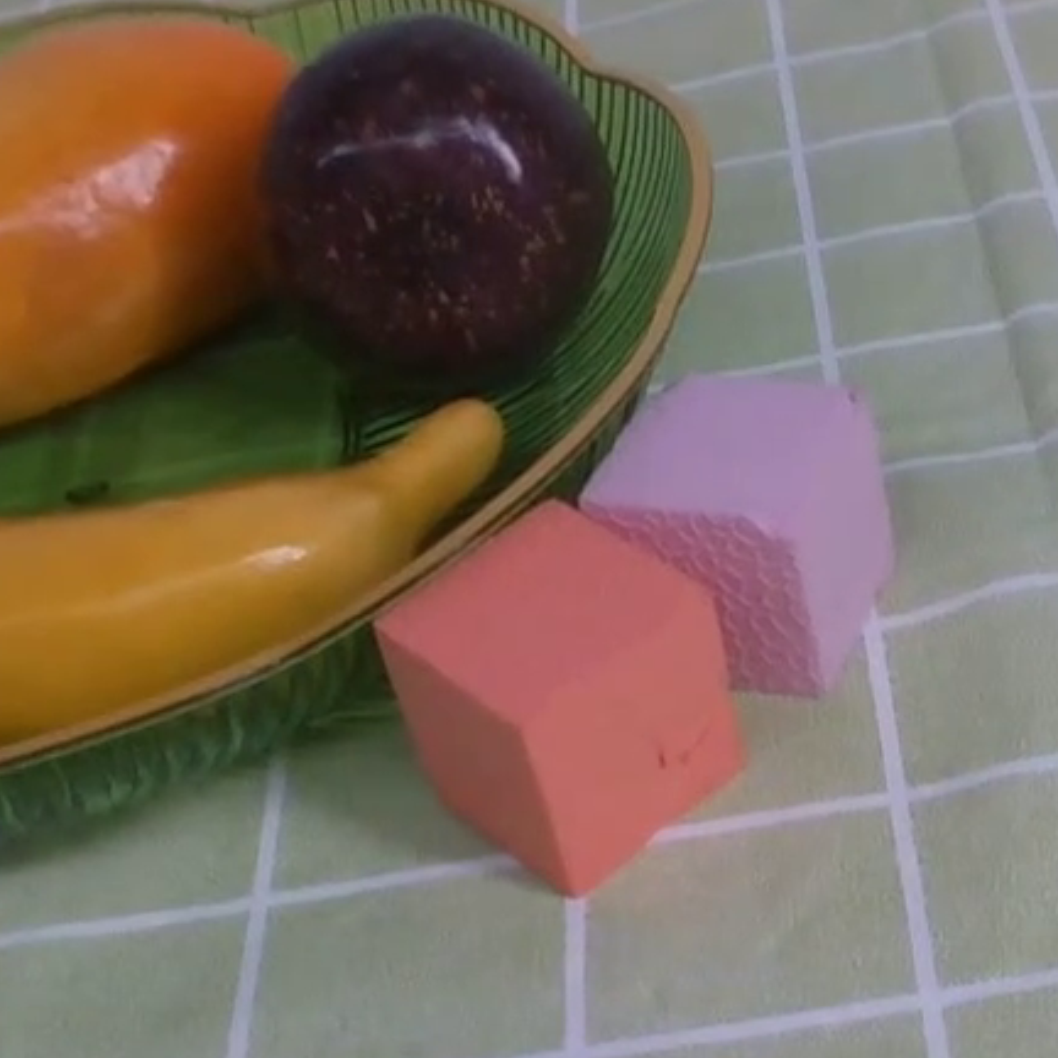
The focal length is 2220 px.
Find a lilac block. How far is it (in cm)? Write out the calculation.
Pixel: (753, 520)
Opposite edges: (663, 387), (868, 621)
Span in pixels = √((868 − 663)² + (621 − 387)²) = 311 px
Actual span ≈ 4.8 cm
Depth = focal length × actual span / span in pixels = 2220 × 4.8 / 311 = 34.3 cm
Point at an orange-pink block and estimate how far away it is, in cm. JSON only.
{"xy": [562, 689], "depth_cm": 29.5}
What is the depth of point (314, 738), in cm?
35.4
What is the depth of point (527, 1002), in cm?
30.4
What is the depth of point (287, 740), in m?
0.35
